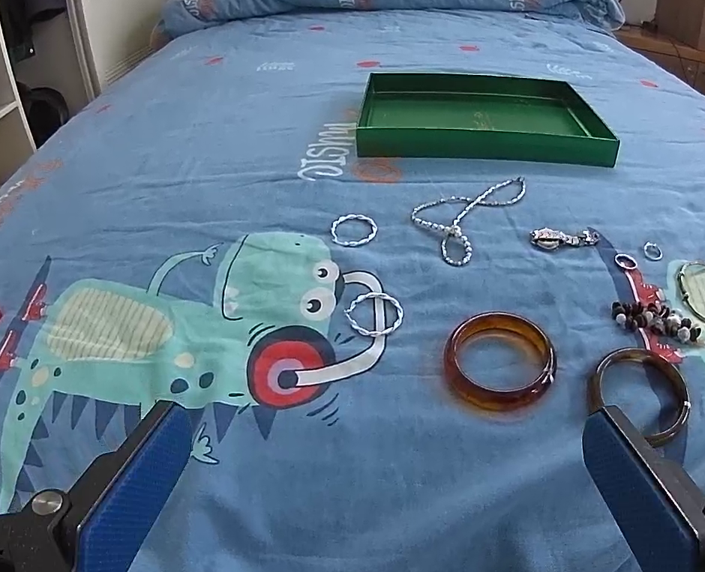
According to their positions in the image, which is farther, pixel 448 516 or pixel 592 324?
pixel 592 324

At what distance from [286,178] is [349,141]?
4.10 inches

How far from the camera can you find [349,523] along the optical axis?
0.235 metres

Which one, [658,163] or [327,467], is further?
[658,163]

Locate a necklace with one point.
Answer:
(456, 213)

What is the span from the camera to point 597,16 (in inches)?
47.90

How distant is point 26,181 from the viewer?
60.3cm

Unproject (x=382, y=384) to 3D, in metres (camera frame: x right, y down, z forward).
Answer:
(0.019, 0.064, 0.295)

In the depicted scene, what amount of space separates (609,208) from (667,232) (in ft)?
0.212

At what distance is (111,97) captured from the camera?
0.880 m

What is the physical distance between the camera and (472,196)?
427mm

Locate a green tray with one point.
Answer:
(488, 124)

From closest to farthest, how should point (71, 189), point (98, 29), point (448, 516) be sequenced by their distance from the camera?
point (448, 516), point (71, 189), point (98, 29)

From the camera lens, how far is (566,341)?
0.980 feet

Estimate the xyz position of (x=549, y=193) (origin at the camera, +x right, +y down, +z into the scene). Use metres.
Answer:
(0.193, -0.090, 0.418)

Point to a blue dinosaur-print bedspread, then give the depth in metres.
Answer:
[304,119], 0.596 metres

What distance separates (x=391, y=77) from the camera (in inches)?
24.88

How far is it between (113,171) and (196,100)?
0.242 m

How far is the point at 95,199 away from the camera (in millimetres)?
508

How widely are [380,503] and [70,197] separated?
0.537 meters
